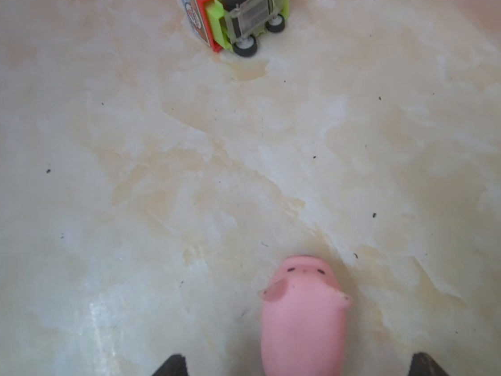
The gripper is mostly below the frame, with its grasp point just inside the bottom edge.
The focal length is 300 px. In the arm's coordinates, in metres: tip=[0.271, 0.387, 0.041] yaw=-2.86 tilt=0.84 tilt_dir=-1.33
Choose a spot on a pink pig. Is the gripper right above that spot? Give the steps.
Pink pig: at (301, 332)
Where the gripper would land: (296, 371)
Gap right in the image: about 0.001 m
Gap up in the image: about 0.011 m
Image right, in the arm's axes = (cos(yaw), sin(yaw)) = (cos(-2.86), sin(-2.86)) = (-0.961, -0.278)
Image up, in the arm's axes = (-sin(yaw), cos(yaw)) = (0.278, -0.961)
Move = gap right * image right + gap up * image up = 0.001 * (-0.961, -0.278) + 0.011 * (0.278, -0.961) = (0.002, -0.011) m
Target = tip + move = (0.271, 0.387) + (0.002, -0.011) = (0.273, 0.376) m
Distance to move = sqrt(0.002^2 + (-0.011)^2) = 0.011 m
Lined up (within 0.02 m)? 0.011 < 0.02, so yes
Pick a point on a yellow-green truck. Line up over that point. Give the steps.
Yellow-green truck: at (236, 5)
Where the gripper would land: (296, 371)
Gap right in the image: about -0.030 m
Gap up in the image: about 0.147 m
Image right, in the arm's axes = (cos(yaw), sin(yaw)) = (cos(-2.86), sin(-2.86)) = (-0.961, -0.278)
Image up, in the arm's axes = (-sin(yaw), cos(yaw)) = (0.278, -0.961)
Move = gap right * image right + gap up * image up = -0.030 * (-0.961, -0.278) + 0.147 * (0.278, -0.961) = (0.070, -0.133) m
Target = tip + move = (0.271, 0.387) + (0.070, -0.133) = (0.341, 0.254) m
Distance to move = sqrt(0.070^2 + (-0.133)^2) = 0.150 m
Lined up before moving (within 0.02 m)? 0.150 >= 0.02, so no
